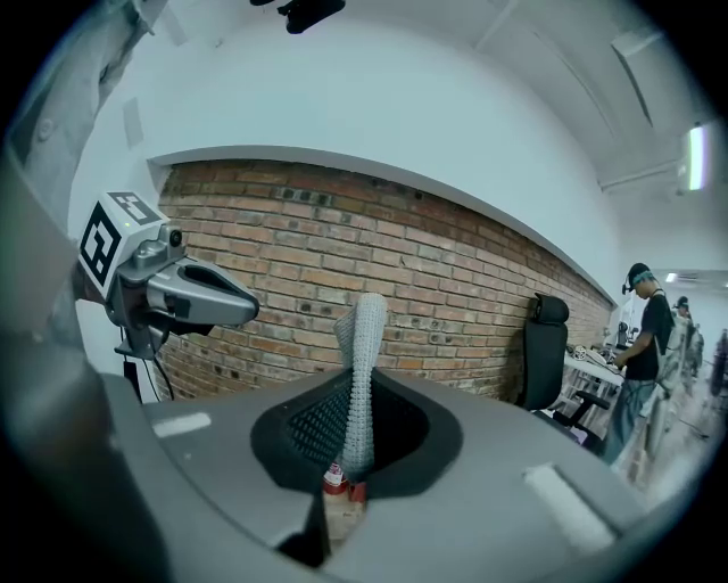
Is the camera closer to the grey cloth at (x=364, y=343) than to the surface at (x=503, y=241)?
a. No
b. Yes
b. Yes

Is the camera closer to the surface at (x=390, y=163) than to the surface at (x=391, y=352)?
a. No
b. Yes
b. Yes

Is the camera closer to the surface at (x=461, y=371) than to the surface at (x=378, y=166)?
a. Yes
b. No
b. No

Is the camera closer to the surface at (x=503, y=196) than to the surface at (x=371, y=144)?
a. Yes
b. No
b. No

